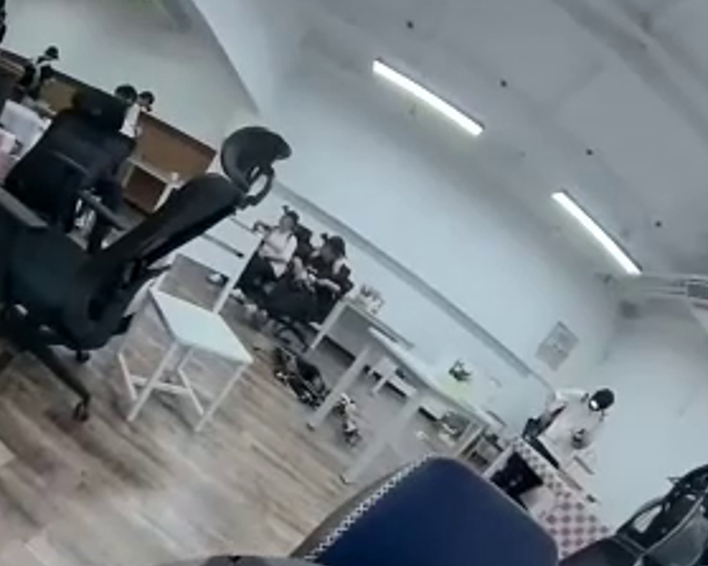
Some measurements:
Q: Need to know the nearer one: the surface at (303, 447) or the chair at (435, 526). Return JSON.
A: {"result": "chair at (435, 526)"}
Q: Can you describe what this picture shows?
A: It is a tilted view of a bright indoor workspace with a wood-look floor, chairs, tables, long ceiling lights and several people in the background.
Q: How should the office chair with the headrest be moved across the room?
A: Hold its backrest and roll it slowly
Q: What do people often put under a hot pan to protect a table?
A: A trivet or heatproof mat
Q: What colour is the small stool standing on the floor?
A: White
